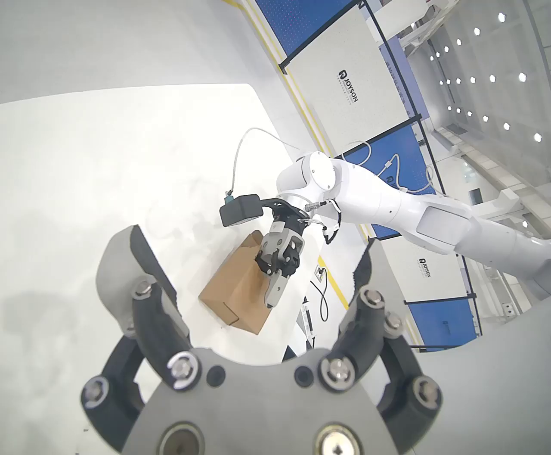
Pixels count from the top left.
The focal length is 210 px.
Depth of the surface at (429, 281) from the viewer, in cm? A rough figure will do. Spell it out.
Three hundred twenty centimetres.

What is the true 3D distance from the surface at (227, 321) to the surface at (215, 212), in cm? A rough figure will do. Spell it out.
Twenty centimetres.

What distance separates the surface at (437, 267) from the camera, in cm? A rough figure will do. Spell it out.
Three hundred seven centimetres.

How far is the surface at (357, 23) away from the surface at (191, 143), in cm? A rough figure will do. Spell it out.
Two hundred ninety-eight centimetres.

